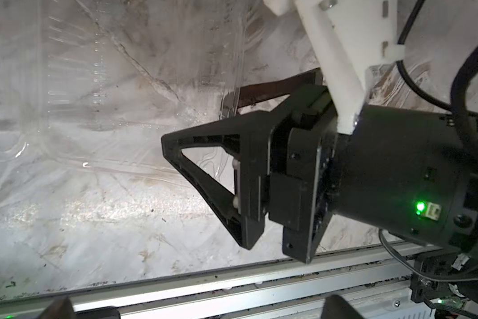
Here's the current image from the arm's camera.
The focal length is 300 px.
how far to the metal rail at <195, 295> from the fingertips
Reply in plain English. The distance separating the metal rail at <195, 295> from the fingertips is 24.9 cm.
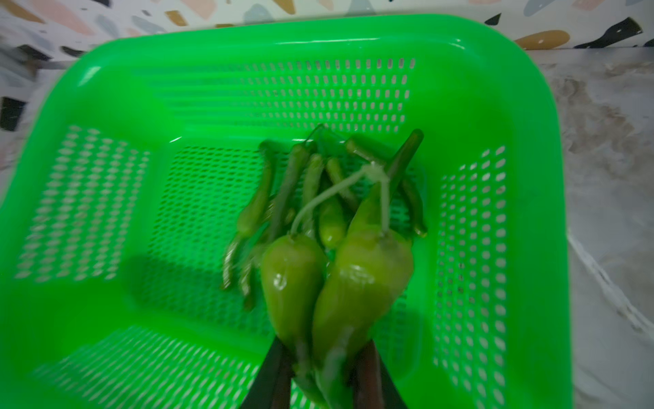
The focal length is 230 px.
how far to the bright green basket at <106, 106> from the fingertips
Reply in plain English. The distance separating the bright green basket at <106, 106> from the fingertips is 27.7 cm.
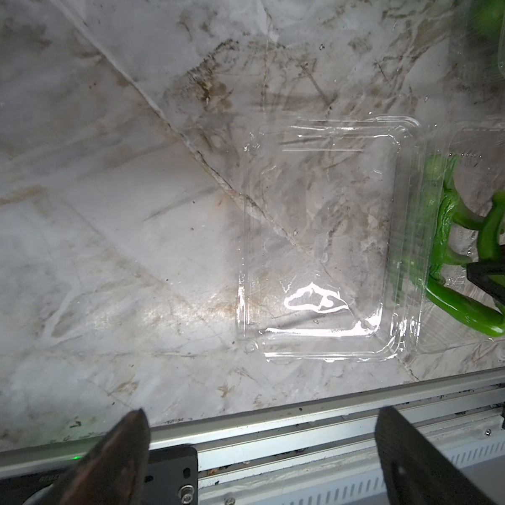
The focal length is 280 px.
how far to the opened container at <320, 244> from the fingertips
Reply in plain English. The distance separating the opened container at <320, 244> from the fingertips is 16.8 cm.
